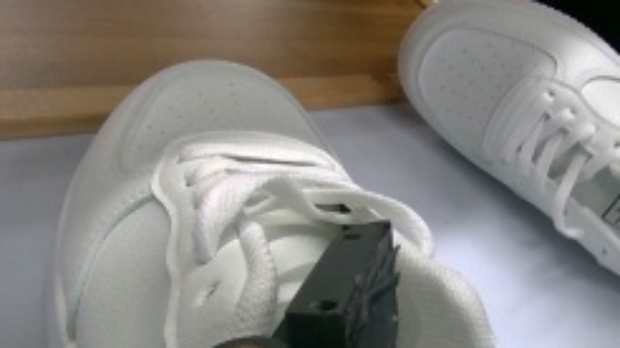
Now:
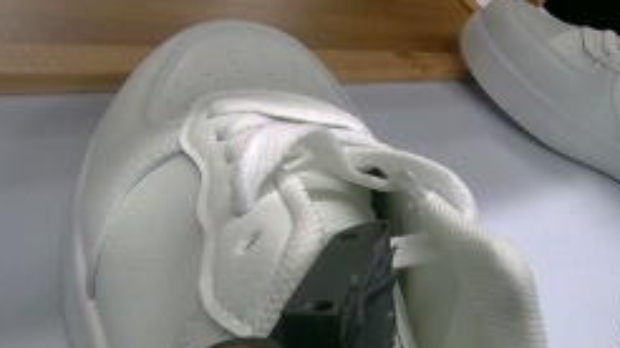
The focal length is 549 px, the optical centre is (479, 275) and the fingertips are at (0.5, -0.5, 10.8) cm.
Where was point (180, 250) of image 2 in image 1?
[152, 295]
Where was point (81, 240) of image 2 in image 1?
[62, 285]
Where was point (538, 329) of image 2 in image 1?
out of view
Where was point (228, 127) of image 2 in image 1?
[196, 172]
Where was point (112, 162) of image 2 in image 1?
[89, 208]
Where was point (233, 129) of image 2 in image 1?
[201, 174]
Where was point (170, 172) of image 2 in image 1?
[142, 218]
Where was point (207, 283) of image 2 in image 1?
[172, 332]
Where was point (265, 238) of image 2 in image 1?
[223, 288]
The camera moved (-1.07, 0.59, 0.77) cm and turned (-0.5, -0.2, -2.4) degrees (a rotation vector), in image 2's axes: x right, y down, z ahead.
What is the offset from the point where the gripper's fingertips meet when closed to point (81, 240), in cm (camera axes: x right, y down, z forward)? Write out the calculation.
Same point in image 1: (62, 285)
Lens distortion: small
With the camera's turn undone = (62, 285) rotated by (0.5, 0.2, 2.4) degrees = (65, 263)
Parallax in y = 263 − 240 = 23 px
Pixels from centre = 263 − 275 = -12 px
Depth = (focal length × move down − pixels from centre × move ahead) ÷ parallax = (549 × 0.59 − (-12) × 0.77) ÷ 23 = (323.91 − (-9.24)) ÷ 23 = 333.15 ÷ 23 = 14.5 cm
Right of the camera = (x − centre x) × depth ÷ focal length = (81 − 479) × 14.5 ÷ 549 = -10.5 cm
Down from the camera = (y − centre y) × depth ÷ focal length = (240 − 275) × 14.5 ÷ 549 = -0.9 cm
Offset = (right, down, depth) − fingertips = (-10.5, -0.9, 14.5) − (0.5, -0.5, 10.8) = (-11.0, -0.4, 3.7) cm
Would closing now pinch that exact spot? no
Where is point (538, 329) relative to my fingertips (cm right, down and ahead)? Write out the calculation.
Same point in image 1: out of view, so can't triangulate
Depth ≈ 12.0 cm
Right of the camera = (x − centre x) × depth ÷ focal length = (538 − 479) × 12.0 ÷ 549 = 1.3 cm
Down from the camera = (y − centre y) × depth ÷ focal length = (329 − 275) × 12.0 ÷ 549 = 1.2 cm
Offset = (right, down, depth) − fingertips = (1.3, 1.2, 12.0) − (0.5, -0.5, 10.8) = (0.8, 1.7, 1.2) cm
Would closing now pinch that exact spot? no
